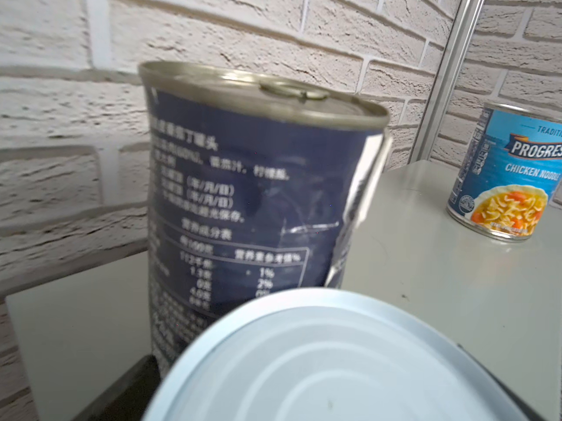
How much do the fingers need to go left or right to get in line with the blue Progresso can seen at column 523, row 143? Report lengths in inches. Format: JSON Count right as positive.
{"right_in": 7.8}
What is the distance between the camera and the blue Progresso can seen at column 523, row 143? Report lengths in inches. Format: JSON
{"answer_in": 10.3}
